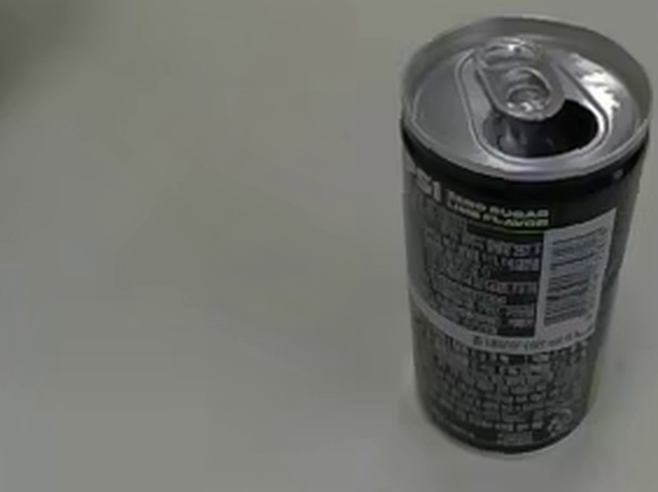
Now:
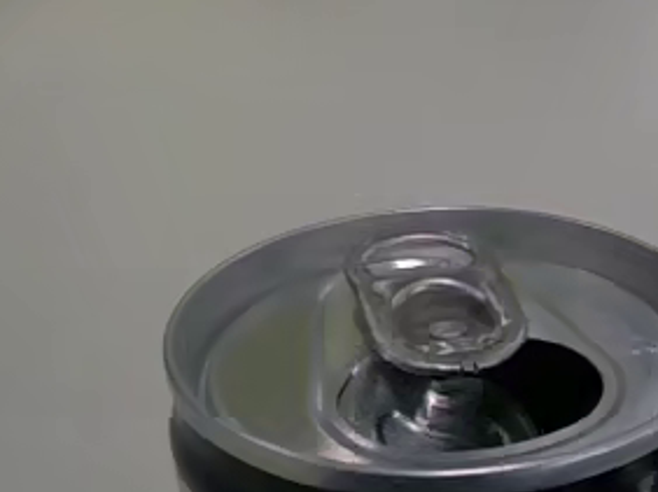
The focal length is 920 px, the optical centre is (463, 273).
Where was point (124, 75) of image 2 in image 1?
out of view
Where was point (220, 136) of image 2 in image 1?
[334, 6]
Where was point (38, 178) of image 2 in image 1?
[221, 51]
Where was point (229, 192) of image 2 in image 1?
[351, 41]
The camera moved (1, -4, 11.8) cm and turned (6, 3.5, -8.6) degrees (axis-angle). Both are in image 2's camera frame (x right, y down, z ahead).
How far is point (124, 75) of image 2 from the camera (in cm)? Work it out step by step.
Same point in image 1: out of view, so can't triangulate
Depth ~ 30.2 cm
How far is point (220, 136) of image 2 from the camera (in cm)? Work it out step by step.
Same point in image 1: (334, 6)
Lens distortion: small
Corrected for the turn = (334, 6) rotated by (-6, -3.5, 8.6) degrees = (314, 85)
Parallax in x = 314 - 220 = 94 px
Pixels from centre = 314 - 463 = -149 px
Depth = (focal length * move right - pixels from centre * move ahead) / parallax = (920 * 1 - (-149) * 11.8) / 94 = (920 - (-1758.2)) / 94 = 2678.2 / 94 = 28.5 cm
